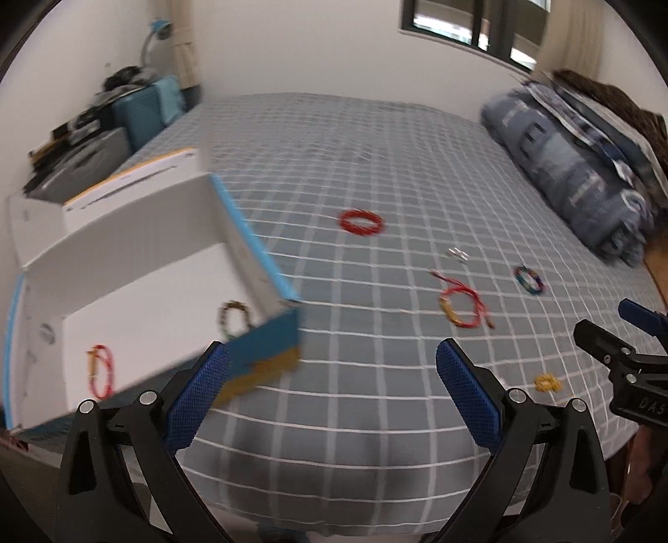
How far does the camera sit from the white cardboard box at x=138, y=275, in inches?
12 in
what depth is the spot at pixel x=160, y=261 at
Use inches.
12 in
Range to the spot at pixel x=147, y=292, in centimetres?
29 cm
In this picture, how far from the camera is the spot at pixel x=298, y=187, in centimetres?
50 cm
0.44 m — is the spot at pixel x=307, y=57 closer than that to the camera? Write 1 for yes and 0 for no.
0
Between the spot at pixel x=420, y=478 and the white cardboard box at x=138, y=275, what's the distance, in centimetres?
43 cm
